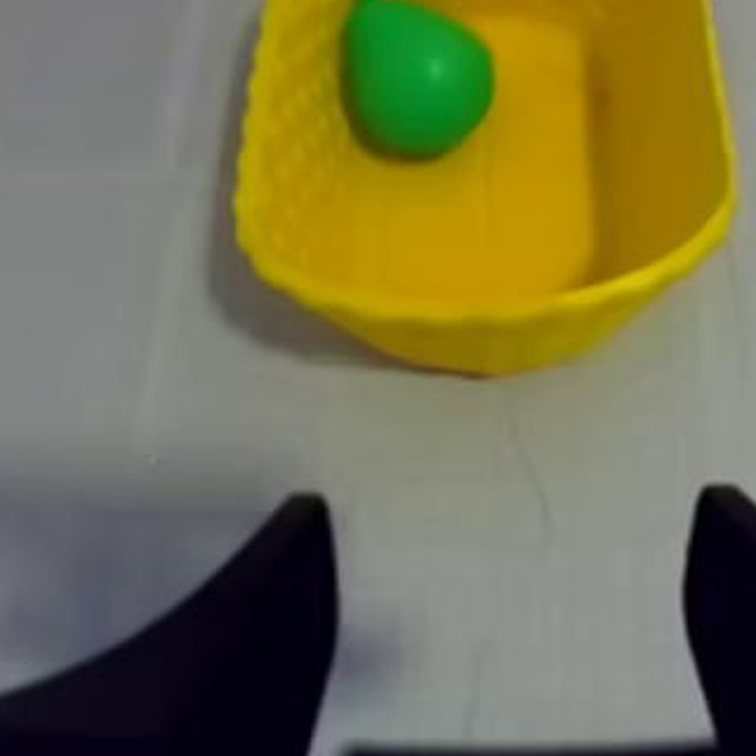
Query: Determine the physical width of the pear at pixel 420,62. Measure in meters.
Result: roughly 0.074 m
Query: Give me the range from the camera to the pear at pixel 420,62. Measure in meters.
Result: roughly 0.408 m
